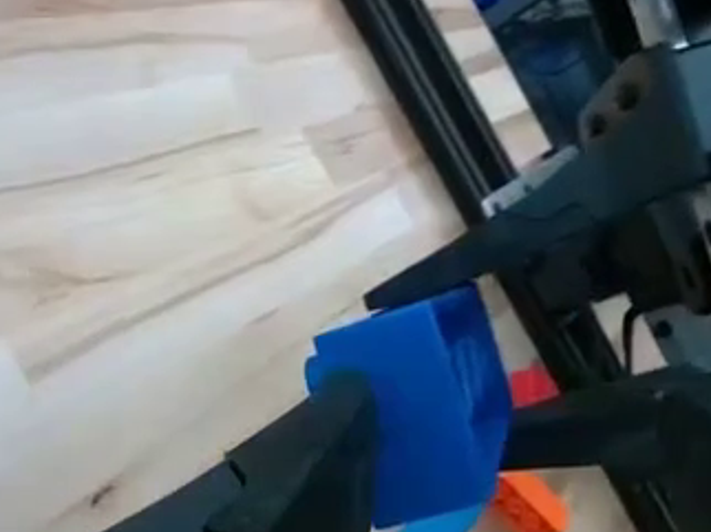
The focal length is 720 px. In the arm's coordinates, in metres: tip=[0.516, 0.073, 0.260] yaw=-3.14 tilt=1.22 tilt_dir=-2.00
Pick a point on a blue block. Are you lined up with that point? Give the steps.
Blue block: at (425, 352)
Where the gripper would land if it went straight down: (460, 425)
Error right in the picture ≈ -0.009 m
Error up in the picture ≈ 0.008 m
Picture right, in the arm's axes = (cos(yaw), sin(yaw)) = (cos(-3.14), sin(-3.14)) = (-1.000, -0.002)
Picture up, in the arm's axes = (-sin(yaw), cos(yaw)) = (0.002, -1.000)
Move = error right · picture right + error up · picture up = -0.009 · (-1.000, -0.002) + 0.008 · (0.002, -1.000) = (0.009, -0.008) m
Goal = tip + move = (0.516, 0.073) + (0.009, -0.008) = (0.525, 0.065) m
Distance to move = √(0.009² + (-0.008)²) = 0.012 m
Lined up (within 0.02 m)? 0.012 < 0.02, so yes
